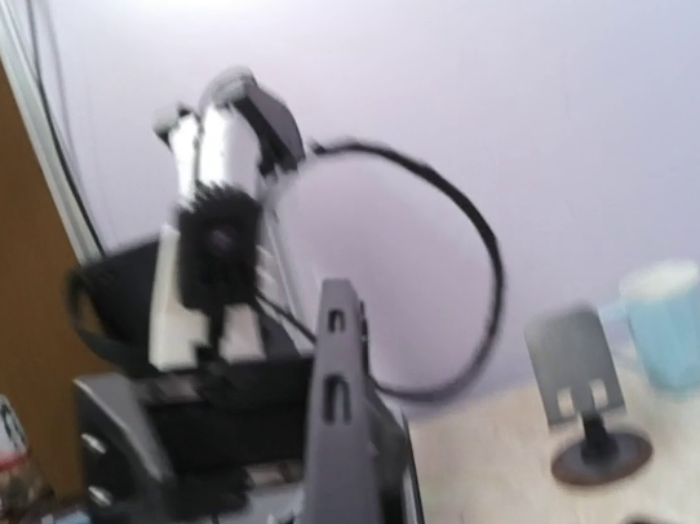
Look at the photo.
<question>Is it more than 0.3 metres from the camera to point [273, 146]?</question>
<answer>yes</answer>
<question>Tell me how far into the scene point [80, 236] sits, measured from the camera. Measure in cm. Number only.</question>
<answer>77.6</answer>
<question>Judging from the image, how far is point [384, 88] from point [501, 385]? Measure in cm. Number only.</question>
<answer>40.1</answer>
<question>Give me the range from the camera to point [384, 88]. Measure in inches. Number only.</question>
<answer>30.3</answer>
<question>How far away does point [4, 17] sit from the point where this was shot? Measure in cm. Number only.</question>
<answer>74.0</answer>
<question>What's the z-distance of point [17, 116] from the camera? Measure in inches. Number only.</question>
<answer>52.3</answer>
